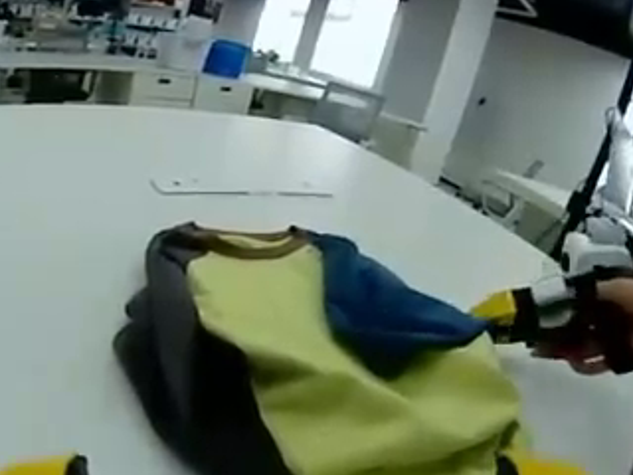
How far would I have to move to get from the surface at (333, 396) to the surface at (475, 137) in a straight line, in cm? Answer: 551
depth from camera for the surface at (475, 137)
Report lengths in cm. Answer: 512
From where this photo was taken, how far away is the surface at (333, 396), in cm? Answer: 22
Which of these two is further from the camera: the surface at (101, 282), the surface at (422, 192)? Answer: surface at (422, 192)
